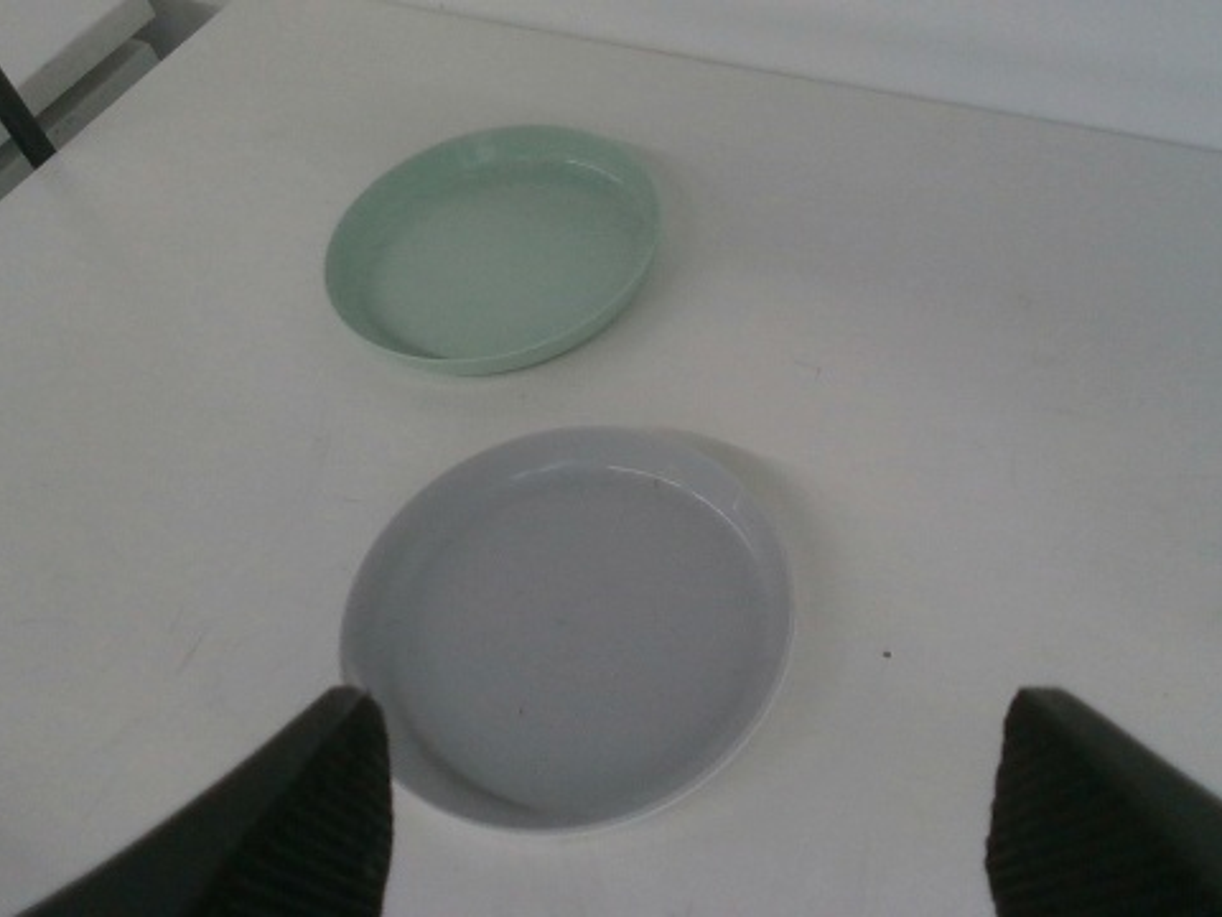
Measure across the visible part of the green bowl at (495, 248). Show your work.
Actual size ≈ 18.1 cm
Edges: (334, 304), (655, 197)
Apparent size = √((655 − 334)² + (304 − 197)²) = 338 px
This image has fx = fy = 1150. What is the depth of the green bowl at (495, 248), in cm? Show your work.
Depth = focal length × actual size / apparent size = 1150 × 18.1 / 338 = 61.6 cm
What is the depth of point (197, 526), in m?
0.550
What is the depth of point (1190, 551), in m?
0.453
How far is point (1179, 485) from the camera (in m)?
0.472
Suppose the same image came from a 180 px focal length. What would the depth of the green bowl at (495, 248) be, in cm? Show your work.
Depth = focal length × actual size / apparent size = 180 × 18.1 / 338 = 9.6 cm
